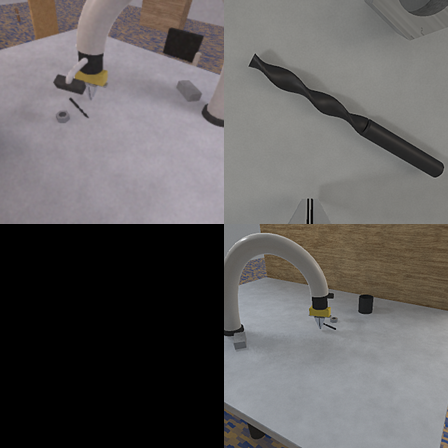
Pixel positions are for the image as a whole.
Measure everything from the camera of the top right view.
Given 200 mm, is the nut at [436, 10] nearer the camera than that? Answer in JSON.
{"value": true}
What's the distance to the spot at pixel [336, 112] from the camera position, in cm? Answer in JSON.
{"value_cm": 11.8}
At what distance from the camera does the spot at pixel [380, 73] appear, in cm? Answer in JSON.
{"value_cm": 11.9}
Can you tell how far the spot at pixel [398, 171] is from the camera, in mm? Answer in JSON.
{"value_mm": 143}
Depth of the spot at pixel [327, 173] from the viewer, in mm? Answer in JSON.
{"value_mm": 140}
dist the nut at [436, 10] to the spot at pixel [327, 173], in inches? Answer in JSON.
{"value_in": 3.5}
